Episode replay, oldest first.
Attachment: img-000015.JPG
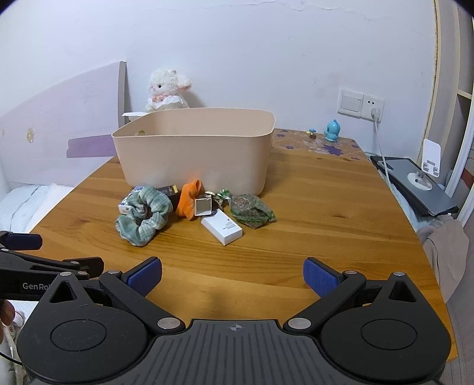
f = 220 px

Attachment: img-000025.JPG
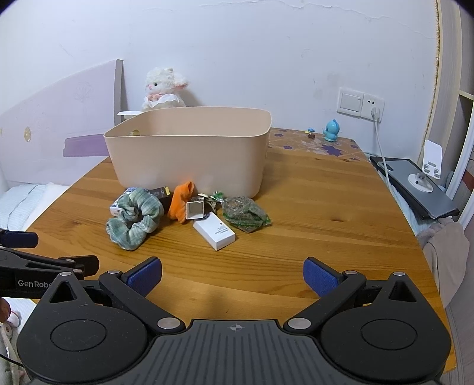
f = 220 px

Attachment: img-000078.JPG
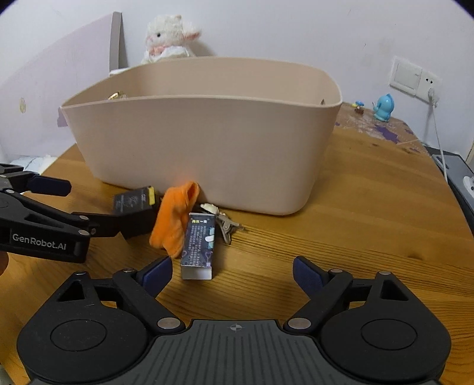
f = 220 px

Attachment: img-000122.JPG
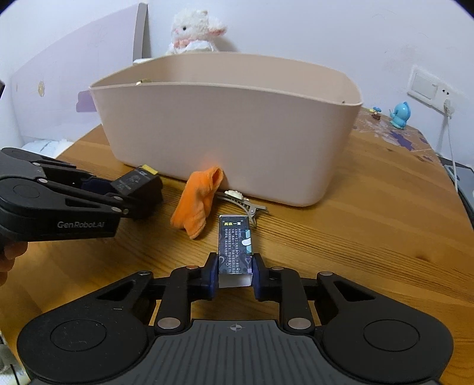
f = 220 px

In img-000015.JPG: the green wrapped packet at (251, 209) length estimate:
6.8 centimeters
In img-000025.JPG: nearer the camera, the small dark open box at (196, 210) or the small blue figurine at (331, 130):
the small dark open box
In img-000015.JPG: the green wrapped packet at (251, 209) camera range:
32.1 centimeters
